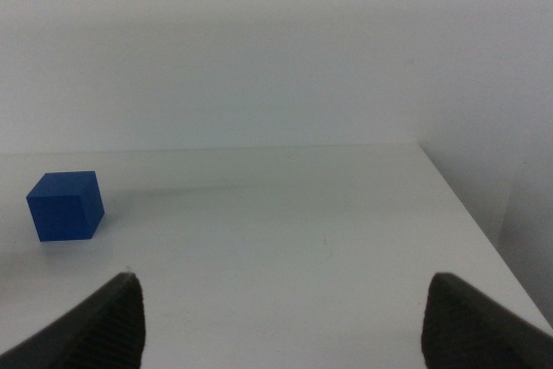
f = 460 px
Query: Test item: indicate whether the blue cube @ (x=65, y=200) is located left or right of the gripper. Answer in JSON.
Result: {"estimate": "left"}
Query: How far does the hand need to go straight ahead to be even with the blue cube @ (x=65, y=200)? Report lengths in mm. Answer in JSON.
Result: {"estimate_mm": 299}
